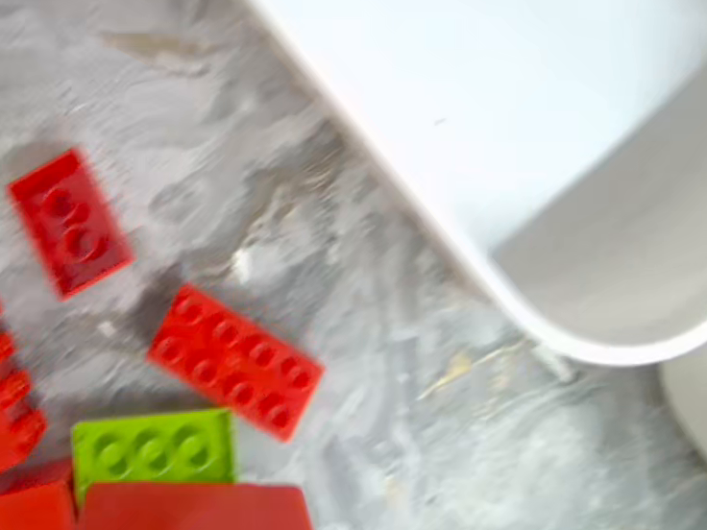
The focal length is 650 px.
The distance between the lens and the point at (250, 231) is 268 mm.
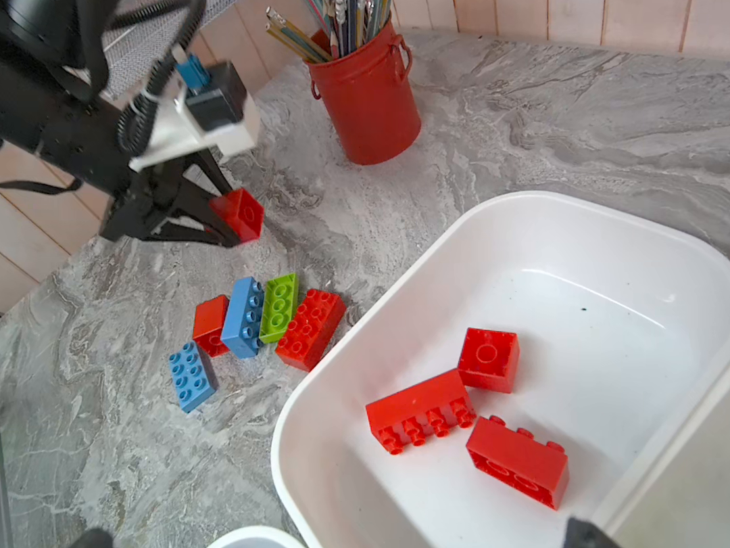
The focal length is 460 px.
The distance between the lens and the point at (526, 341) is 319 mm.
